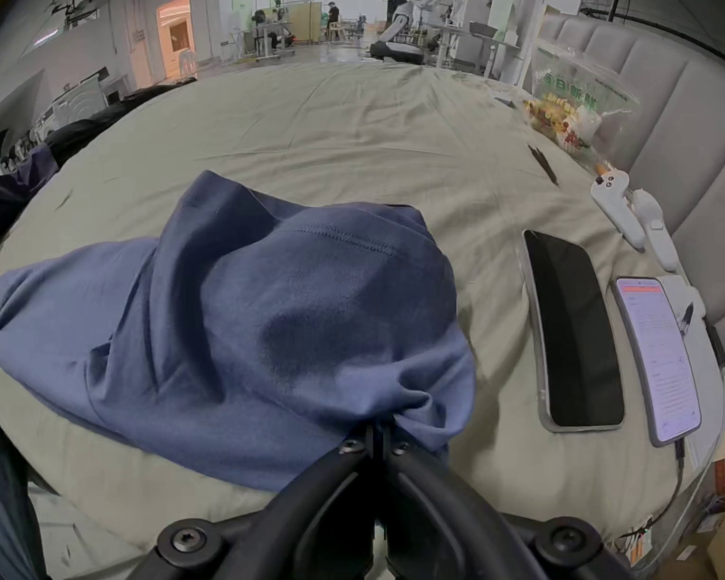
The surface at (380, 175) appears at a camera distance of 248 millimetres.
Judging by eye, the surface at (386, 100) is 399 millimetres from the camera.
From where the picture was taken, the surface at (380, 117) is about 344 millimetres away.
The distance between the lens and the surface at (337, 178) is 244 millimetres.
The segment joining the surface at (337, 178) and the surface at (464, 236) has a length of 129 millimetres.
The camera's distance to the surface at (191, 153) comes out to 293 millimetres.
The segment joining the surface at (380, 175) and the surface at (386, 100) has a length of 268 millimetres.
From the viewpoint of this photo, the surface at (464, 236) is 203 millimetres away.
